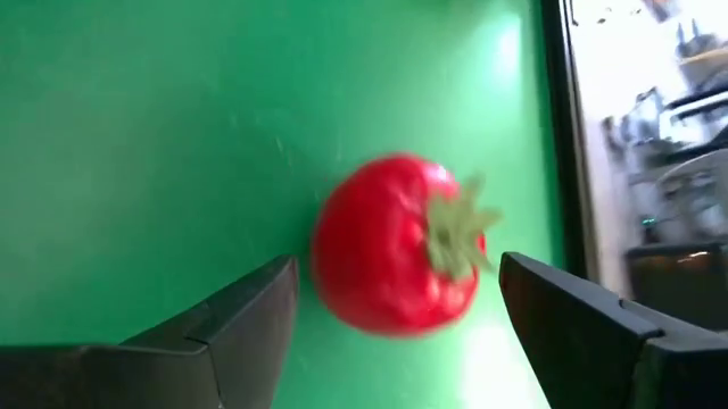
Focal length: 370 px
- how far between the small bright red tomato-like fruit @ (393, 243) and the surface at (636, 214)
Measure in millimeters.
- approx. 3160 millimeters
- How much farther into the scene does the small bright red tomato-like fruit @ (393, 243) lie than the surface at (688, 344), in millimeters?
- approx. 63 millimeters
- Is it the surface at (422, 239) or the surface at (646, 280) that's closer to the camera?
- the surface at (422, 239)
